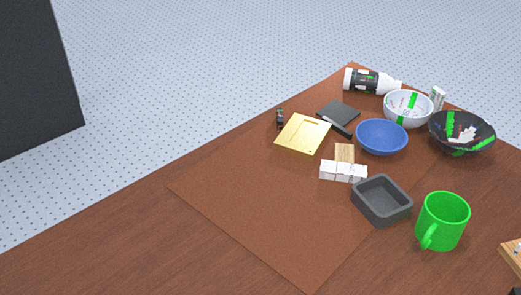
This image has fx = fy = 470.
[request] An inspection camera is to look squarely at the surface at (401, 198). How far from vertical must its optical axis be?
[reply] 90 degrees
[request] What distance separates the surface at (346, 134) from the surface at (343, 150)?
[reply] 6.6 centimeters
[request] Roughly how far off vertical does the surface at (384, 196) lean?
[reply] 90 degrees
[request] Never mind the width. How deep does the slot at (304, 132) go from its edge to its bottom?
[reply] 0.3 centimeters
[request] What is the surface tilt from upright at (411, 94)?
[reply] 5 degrees
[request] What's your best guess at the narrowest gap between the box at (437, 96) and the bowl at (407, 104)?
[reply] 2.9 centimeters
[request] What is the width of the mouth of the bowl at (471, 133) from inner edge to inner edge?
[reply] 13.8 centimeters
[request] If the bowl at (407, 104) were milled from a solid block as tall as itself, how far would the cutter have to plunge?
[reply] 5.0 centimeters
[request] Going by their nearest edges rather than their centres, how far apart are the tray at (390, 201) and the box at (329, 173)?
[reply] 0.8 centimeters
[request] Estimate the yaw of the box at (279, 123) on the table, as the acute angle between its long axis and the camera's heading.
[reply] 2 degrees
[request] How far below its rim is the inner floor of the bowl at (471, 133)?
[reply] 5.0 centimeters
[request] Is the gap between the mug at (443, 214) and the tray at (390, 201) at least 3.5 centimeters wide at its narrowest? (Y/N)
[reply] N
